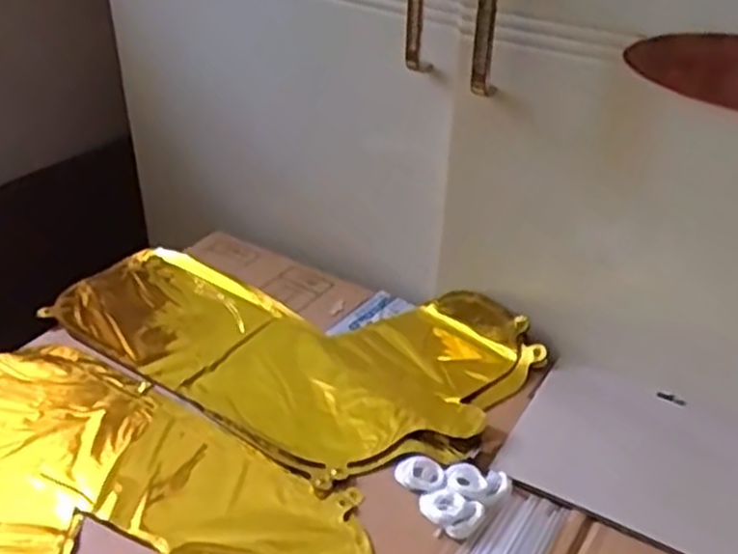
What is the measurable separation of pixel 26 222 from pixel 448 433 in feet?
2.244

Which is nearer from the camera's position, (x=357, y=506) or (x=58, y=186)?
(x=357, y=506)

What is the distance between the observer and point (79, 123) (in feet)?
4.001

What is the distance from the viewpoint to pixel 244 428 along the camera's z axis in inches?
23.75

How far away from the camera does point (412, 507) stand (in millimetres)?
544

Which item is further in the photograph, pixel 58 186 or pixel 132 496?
pixel 58 186

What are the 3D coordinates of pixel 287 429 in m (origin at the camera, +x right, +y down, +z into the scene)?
(-0.064, 0.118, 0.603)

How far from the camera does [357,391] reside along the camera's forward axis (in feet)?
2.068

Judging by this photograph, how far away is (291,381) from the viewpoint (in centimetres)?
64.0

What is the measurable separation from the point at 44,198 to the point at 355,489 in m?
0.670

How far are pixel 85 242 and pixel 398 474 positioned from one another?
2.164ft

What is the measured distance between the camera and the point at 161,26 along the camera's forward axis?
3.260 ft

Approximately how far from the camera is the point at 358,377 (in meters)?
0.647

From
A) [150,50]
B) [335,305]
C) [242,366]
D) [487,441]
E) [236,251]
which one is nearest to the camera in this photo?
[487,441]

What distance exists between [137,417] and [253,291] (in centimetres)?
20.5

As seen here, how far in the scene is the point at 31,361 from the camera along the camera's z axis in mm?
674

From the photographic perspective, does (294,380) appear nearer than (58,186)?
Yes

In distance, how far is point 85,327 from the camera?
0.709m

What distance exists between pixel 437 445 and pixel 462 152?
9.77 inches

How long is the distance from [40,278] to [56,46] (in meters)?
0.326

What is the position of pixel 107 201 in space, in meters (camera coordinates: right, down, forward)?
(-0.353, -0.102, 1.050)

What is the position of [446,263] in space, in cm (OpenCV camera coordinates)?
(7.3, -1.2, 74.0)

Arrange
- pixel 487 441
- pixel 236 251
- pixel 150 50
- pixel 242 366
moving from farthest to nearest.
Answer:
1. pixel 150 50
2. pixel 236 251
3. pixel 242 366
4. pixel 487 441
